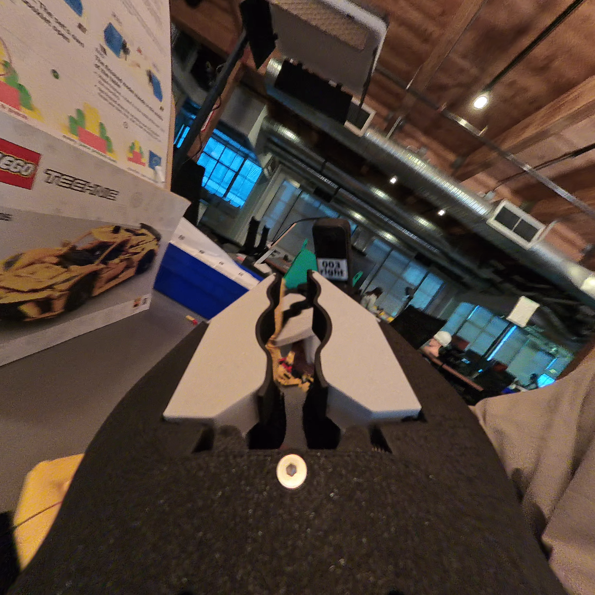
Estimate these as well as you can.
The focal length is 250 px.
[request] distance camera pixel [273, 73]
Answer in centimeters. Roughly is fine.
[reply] ~315 cm
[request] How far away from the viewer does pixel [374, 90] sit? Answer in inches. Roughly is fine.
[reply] ~134 in
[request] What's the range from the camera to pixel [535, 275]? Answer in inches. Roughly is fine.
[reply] ~178 in
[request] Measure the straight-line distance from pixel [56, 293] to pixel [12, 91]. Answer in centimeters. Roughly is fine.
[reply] ~16 cm
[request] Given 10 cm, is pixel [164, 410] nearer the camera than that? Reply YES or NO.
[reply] YES
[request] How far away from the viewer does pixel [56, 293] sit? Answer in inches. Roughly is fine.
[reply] ~9 in
